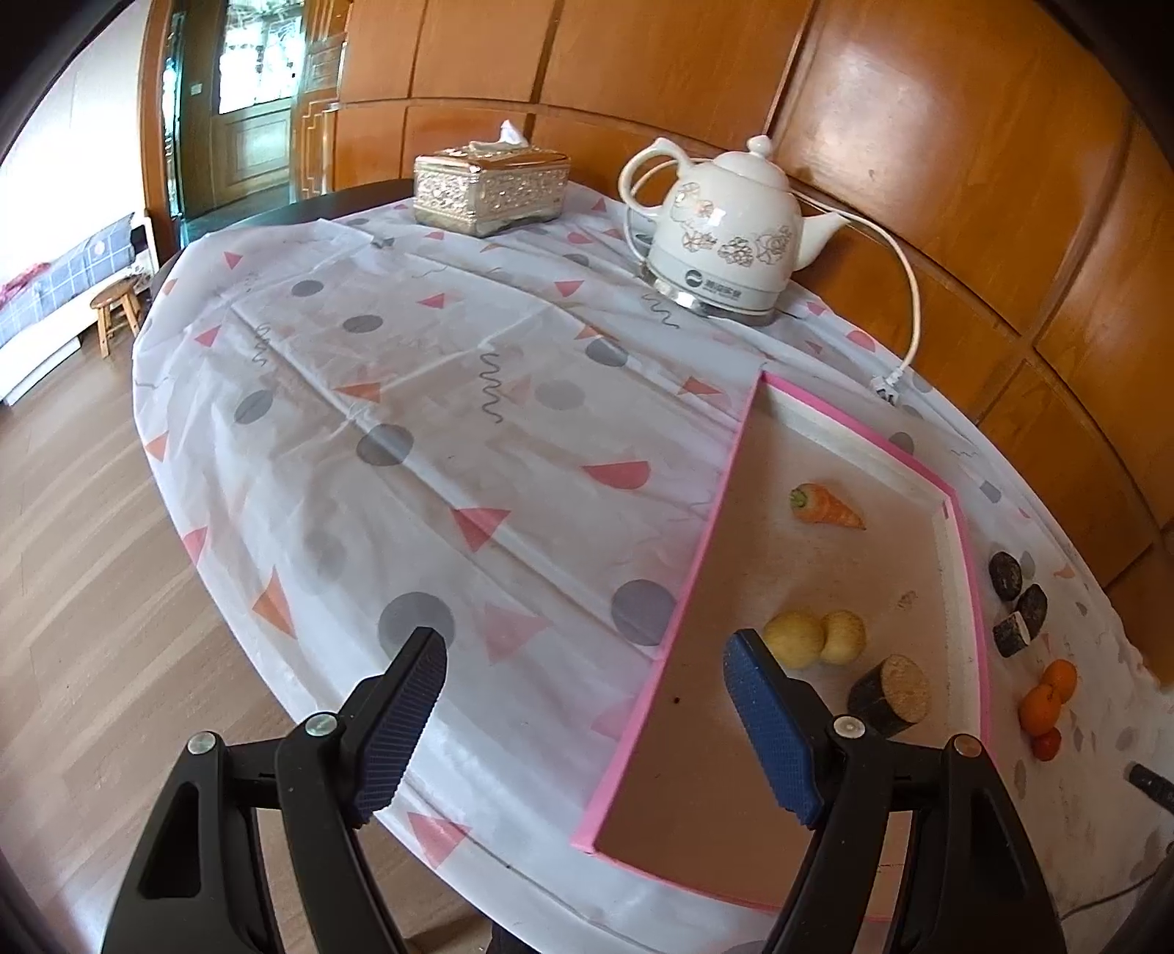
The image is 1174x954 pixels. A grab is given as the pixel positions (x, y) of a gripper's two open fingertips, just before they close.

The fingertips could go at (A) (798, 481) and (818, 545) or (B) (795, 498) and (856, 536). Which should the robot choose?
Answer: A

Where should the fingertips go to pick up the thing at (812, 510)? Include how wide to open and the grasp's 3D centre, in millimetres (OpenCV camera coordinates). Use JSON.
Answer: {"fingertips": [[792, 546], [845, 492]], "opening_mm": 80, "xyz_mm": [141, 3, 241]}

